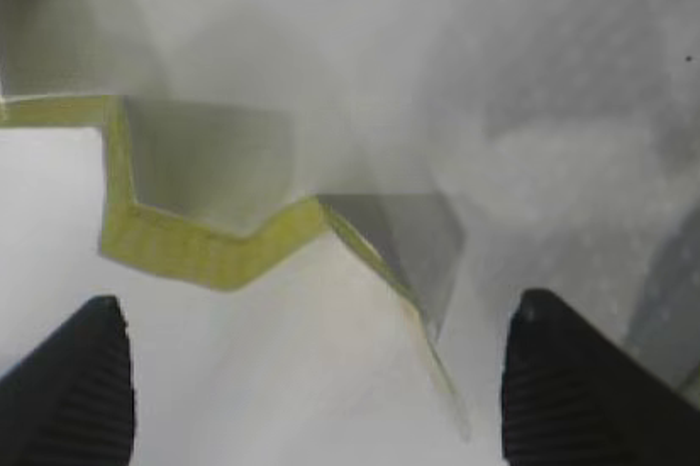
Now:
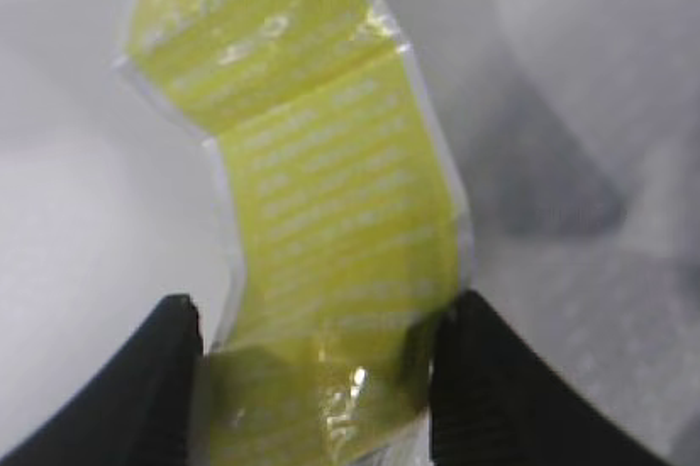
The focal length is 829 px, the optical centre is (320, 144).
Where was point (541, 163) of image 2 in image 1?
[518, 18]
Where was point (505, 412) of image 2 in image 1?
on the gripper
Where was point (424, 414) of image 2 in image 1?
moved
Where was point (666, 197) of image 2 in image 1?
[631, 41]
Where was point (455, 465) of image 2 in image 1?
on the gripper
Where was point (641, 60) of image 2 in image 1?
out of view
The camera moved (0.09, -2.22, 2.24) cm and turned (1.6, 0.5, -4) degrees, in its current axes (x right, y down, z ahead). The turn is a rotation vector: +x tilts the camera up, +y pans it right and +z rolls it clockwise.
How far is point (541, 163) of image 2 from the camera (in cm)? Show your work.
Match in image 1: (518, 18)
Lens distortion: small
Corrected for the turn = (518, 18) rotated by (-1.6, -0.5, 4) degrees = (517, 56)
Shift in y = 56 - 163 = -107 px
Pixels from centre = 56 - 144 = -88 px
Depth = (focal length * move down - pixels from centre * move ahead) / shift = (829 * (-2.22) - (-88) * 2.24) / (-107) = (-1840.38 - (-197.12)) / (-107) = -1643.26 / (-107) = 15.4 cm
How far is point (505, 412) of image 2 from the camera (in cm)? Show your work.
Match in image 1: it moves with the camera, so can't triangulate
Depth ≈ 8.4 cm
